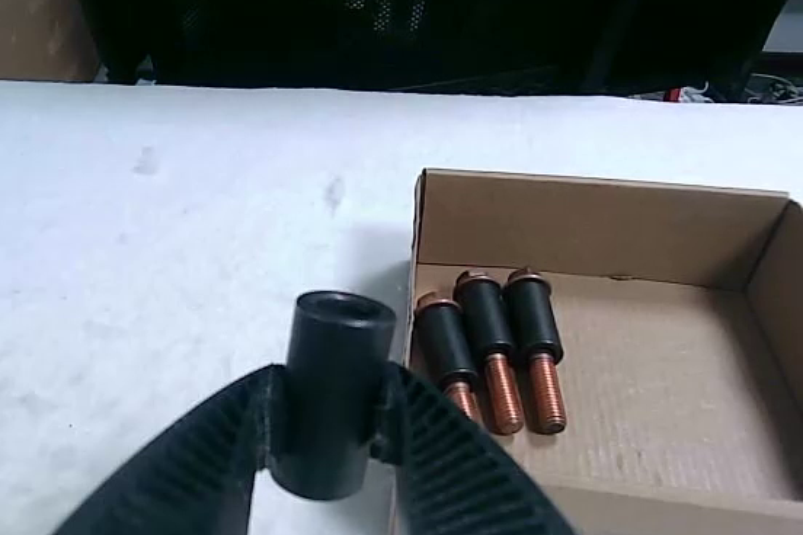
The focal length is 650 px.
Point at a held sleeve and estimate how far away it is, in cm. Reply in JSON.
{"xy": [338, 330], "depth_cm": 12.4}
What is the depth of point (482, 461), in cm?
10.4
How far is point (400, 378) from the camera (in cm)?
13.3
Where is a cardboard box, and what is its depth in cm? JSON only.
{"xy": [601, 226], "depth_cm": 27.8}
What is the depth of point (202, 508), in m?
0.091
